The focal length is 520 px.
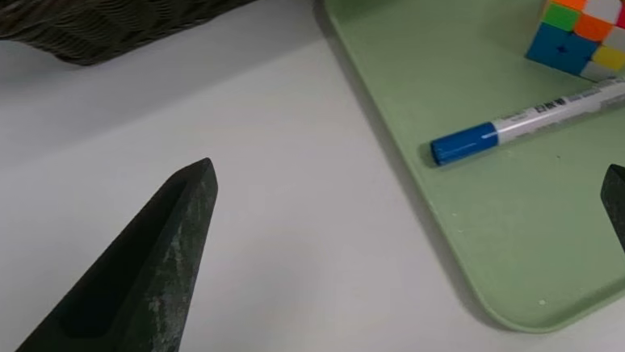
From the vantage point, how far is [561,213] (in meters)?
0.292

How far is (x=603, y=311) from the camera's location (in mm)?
272

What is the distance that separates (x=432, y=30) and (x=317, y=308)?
0.636 ft

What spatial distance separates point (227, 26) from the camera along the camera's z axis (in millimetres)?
361

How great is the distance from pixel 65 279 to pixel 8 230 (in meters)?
0.049

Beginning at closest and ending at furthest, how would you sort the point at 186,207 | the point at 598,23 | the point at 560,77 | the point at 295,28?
the point at 186,207, the point at 598,23, the point at 560,77, the point at 295,28

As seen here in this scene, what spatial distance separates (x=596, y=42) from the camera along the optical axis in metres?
0.286

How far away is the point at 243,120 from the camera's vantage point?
1.103 ft

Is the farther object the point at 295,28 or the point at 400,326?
the point at 295,28

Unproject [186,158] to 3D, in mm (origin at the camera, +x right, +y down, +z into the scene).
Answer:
(-77, -10, 332)

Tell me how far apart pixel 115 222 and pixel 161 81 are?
3.78 inches

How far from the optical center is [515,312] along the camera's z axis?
0.277 meters

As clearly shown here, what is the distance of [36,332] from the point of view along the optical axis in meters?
0.078

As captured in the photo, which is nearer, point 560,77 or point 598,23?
point 598,23

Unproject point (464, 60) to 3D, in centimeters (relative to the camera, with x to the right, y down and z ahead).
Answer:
(9.9, -7.5, 33.2)

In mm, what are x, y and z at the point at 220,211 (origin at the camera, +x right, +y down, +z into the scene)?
(-54, 22, 318)

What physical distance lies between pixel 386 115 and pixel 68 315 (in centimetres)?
26.3

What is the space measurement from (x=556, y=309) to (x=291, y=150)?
7.11 inches

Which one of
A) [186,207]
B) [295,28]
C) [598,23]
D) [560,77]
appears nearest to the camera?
[186,207]

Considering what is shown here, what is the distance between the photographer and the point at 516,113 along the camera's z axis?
0.987 ft

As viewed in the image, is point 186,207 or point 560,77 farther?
point 560,77

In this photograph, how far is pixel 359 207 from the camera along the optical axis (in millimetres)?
309

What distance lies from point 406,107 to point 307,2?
0.104 meters
